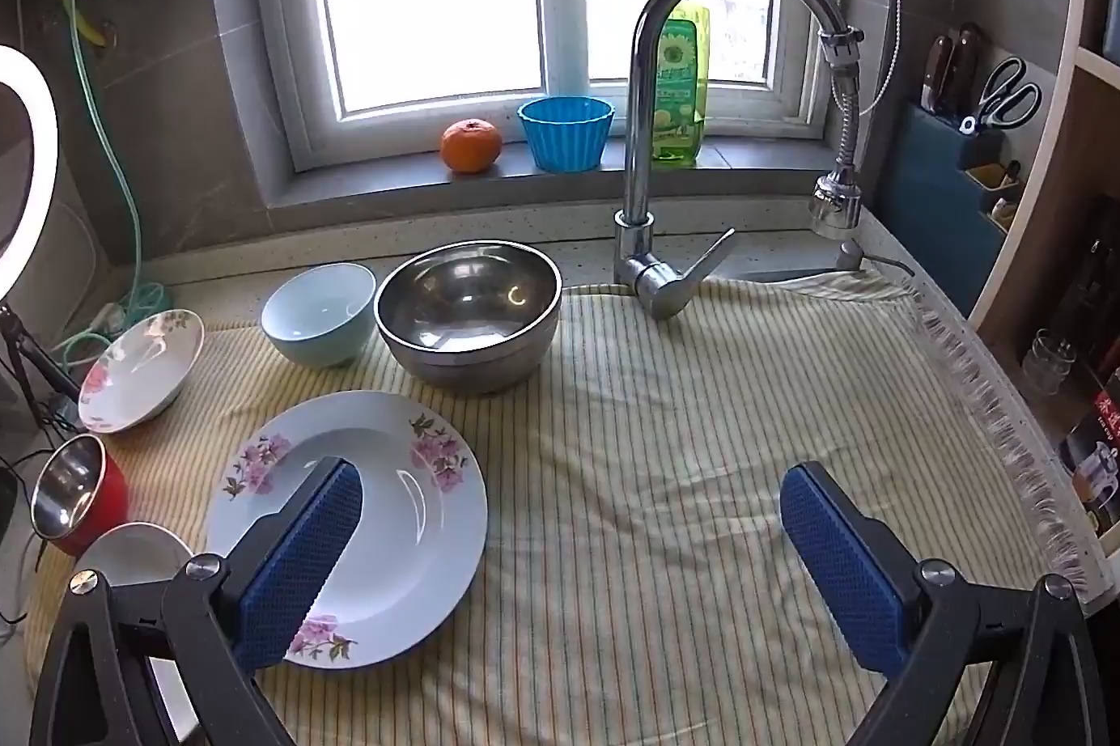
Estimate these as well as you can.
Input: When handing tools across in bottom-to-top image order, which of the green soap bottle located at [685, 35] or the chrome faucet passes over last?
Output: The green soap bottle.
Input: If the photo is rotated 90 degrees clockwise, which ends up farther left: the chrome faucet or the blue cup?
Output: The chrome faucet.
